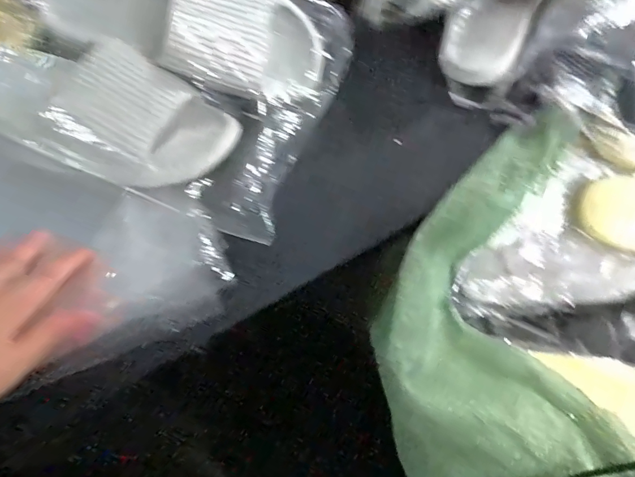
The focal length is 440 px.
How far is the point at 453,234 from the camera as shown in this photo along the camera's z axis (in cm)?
41.9

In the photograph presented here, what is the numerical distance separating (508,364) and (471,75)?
30.5cm

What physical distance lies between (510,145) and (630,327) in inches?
10.60

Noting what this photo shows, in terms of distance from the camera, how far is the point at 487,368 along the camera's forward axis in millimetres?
404

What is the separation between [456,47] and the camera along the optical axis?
0.47m

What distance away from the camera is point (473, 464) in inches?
14.29

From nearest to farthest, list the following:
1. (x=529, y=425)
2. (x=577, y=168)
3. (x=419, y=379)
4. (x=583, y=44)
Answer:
(x=529, y=425)
(x=419, y=379)
(x=583, y=44)
(x=577, y=168)

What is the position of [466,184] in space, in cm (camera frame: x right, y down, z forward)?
(14.7, -5.3, 41.0)

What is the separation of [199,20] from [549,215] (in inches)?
17.30

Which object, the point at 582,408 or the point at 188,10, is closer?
the point at 582,408

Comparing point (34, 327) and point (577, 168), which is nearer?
point (34, 327)

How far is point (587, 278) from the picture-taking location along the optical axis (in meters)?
0.50

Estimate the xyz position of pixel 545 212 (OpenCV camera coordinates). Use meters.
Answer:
(0.275, -0.031, 0.495)

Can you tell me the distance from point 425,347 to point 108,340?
26.7 centimetres

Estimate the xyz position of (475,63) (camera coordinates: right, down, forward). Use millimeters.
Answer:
(182, -200, 470)

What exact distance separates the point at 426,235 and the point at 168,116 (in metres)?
0.27

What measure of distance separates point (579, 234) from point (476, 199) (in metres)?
0.18

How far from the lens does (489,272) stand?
522 millimetres

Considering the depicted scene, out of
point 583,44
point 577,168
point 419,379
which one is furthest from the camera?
point 577,168

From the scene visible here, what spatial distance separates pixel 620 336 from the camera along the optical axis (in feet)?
1.59

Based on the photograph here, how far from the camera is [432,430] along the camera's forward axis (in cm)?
37.1

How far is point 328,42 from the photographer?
467 mm

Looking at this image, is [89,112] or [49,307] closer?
[49,307]
